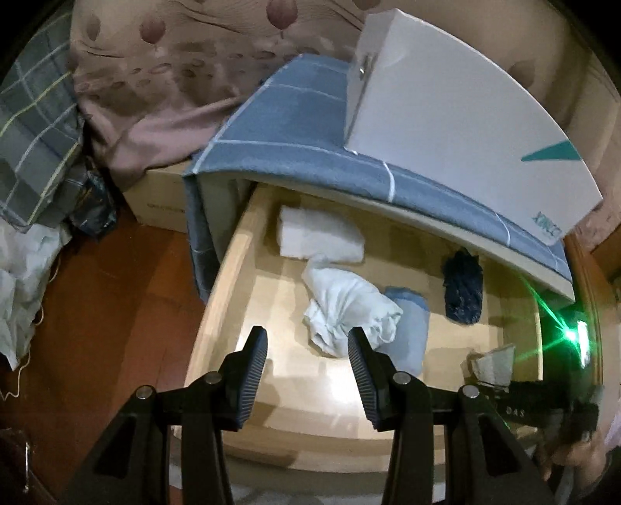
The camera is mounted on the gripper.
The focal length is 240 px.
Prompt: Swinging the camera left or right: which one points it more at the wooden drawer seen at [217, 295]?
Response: left

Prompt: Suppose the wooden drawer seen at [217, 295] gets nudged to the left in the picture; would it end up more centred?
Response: no

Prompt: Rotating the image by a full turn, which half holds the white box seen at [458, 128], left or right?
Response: right

